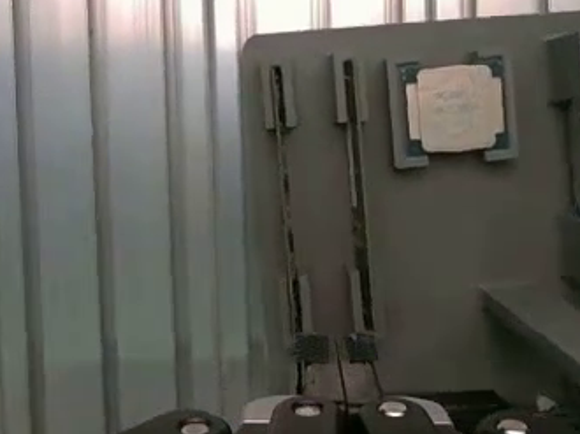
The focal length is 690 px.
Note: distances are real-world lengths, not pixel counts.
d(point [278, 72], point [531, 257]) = 16.6 cm
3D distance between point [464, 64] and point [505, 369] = 16.3 cm
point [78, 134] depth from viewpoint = 36.4 cm
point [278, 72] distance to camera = 34.0 cm
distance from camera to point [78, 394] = 38.1 cm
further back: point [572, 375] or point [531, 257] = Point [531, 257]
